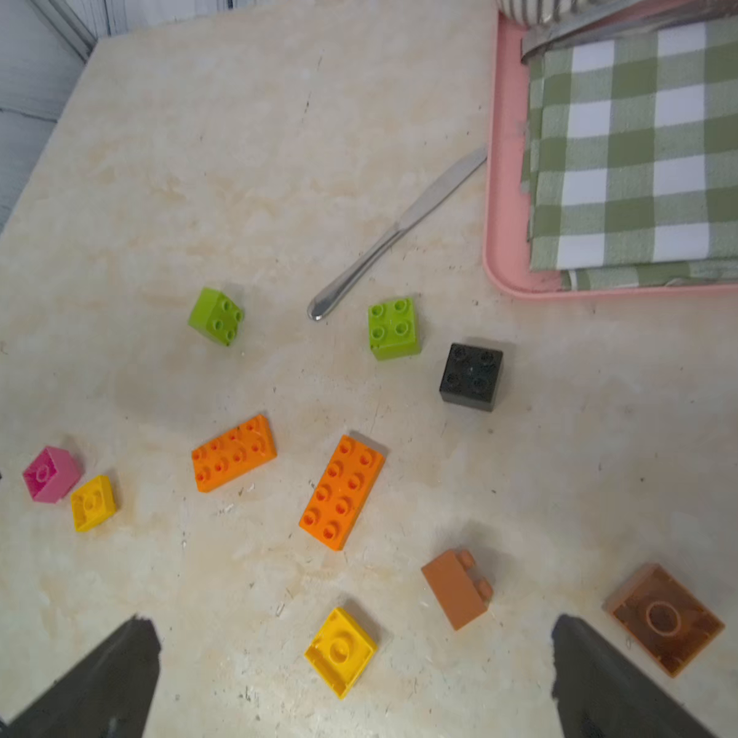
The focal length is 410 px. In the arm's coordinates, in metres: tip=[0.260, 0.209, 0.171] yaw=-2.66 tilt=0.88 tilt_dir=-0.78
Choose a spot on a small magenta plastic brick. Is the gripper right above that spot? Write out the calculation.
Small magenta plastic brick: at (51, 475)
Going straight down, the gripper lands at: (446, 590)
Error right in the image ≈ -0.320 m
Error up in the image ≈ 0.071 m
Image right, in the arm's axes = (cos(yaw), sin(yaw)) = (cos(-2.66), sin(-2.66)) = (-0.886, -0.463)
Image up, in the arm's axes = (-sin(yaw), cos(yaw)) = (0.463, -0.886)
Move = error right · image right + error up · image up = -0.320 · (-0.886, -0.463) + 0.071 · (0.463, -0.886) = (0.316, 0.085) m
New position = tip + move = (0.260, 0.209) + (0.316, 0.085) = (0.576, 0.294) m
Distance to move = √(0.316² + 0.085²) = 0.327 m
Lined up (within 0.02 m)? 0.327 ≥ 0.02, so no
